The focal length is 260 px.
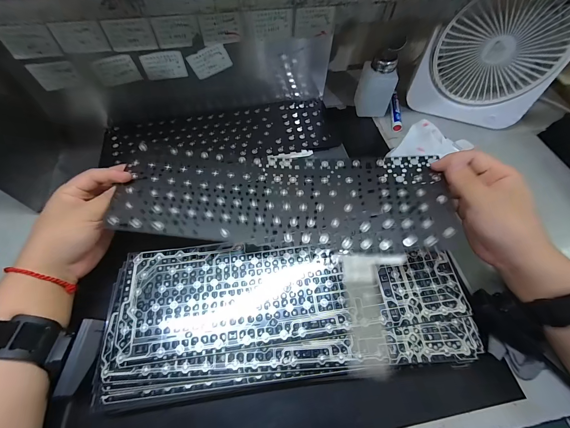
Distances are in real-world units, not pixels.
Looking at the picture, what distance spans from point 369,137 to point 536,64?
0.249 meters

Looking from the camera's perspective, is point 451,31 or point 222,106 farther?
point 222,106

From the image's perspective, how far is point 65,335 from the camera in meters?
0.260

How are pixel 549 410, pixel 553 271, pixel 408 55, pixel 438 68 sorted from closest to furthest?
pixel 553 271 → pixel 549 410 → pixel 438 68 → pixel 408 55

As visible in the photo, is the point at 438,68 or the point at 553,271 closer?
the point at 553,271

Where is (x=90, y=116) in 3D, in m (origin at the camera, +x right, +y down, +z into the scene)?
(-0.379, -0.190, 0.507)

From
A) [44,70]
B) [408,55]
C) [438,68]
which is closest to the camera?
[44,70]

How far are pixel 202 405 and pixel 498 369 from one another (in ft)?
1.041

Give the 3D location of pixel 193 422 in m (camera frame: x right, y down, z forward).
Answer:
(-0.090, 0.203, 0.254)

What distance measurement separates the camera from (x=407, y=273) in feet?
0.961

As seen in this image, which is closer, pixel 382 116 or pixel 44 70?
pixel 44 70

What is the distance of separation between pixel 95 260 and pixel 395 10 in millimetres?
675

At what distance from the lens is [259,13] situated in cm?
37.0

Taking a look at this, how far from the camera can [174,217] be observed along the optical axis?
11.24 inches

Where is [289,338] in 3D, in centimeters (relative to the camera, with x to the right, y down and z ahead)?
(0.5, 12.7, 26.5)

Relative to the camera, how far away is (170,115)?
0.476 metres

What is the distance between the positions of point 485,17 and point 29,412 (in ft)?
2.250

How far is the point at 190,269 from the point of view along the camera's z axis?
0.301m

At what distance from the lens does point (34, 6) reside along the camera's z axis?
21.4 centimetres

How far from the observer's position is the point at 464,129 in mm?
520

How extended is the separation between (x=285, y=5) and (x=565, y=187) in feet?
1.687

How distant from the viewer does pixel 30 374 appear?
234 mm

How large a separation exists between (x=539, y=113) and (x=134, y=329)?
29.52 inches
